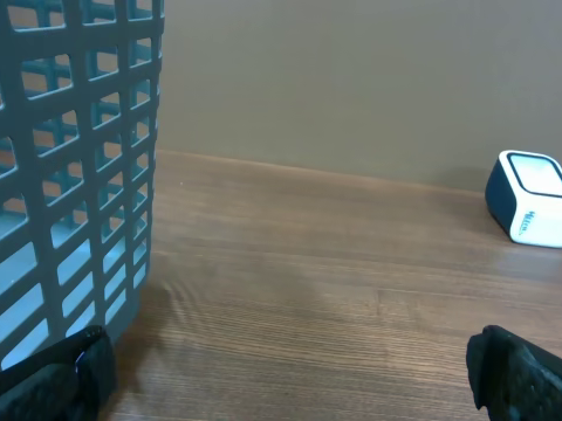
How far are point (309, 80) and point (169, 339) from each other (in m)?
0.41

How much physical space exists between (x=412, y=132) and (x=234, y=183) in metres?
0.28

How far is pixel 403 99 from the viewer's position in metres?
0.56

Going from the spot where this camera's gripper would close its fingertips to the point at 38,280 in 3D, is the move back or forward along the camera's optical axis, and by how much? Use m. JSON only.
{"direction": "forward", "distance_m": 0.078}

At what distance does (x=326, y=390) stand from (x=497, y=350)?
214 millimetres

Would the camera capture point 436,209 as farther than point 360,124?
No

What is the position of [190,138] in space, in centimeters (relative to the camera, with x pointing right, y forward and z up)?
(-14.6, 62.1, 11.6)

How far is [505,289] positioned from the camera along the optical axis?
0.40 metres

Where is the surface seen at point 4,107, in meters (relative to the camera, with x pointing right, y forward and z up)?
(-0.093, 0.130, 0.035)

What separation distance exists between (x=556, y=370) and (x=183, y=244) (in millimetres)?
378

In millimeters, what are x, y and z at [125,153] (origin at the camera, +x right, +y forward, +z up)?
(-89, 221, 33)

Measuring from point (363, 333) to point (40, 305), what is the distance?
0.24 metres

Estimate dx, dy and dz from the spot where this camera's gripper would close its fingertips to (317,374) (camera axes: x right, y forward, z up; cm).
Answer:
(2.5, 19.1, -9.1)

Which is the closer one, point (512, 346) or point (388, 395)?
point (512, 346)

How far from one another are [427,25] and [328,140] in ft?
0.69

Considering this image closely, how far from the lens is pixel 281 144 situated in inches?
24.08

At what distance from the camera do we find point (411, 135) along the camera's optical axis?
58.3cm

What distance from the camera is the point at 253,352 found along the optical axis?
298 mm

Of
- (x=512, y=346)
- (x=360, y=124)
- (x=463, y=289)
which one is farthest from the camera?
(x=360, y=124)

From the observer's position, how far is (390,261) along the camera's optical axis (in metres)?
0.42

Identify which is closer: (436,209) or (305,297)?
(305,297)

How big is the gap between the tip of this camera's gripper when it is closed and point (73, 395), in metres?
0.05

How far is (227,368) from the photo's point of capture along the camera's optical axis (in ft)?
0.93

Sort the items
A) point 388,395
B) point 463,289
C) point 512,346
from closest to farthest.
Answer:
point 512,346
point 388,395
point 463,289

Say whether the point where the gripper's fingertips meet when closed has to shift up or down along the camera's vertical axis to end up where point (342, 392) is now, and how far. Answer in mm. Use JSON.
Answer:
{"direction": "down", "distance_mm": 99}

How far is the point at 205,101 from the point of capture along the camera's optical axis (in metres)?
0.59

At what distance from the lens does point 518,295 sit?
0.39 metres
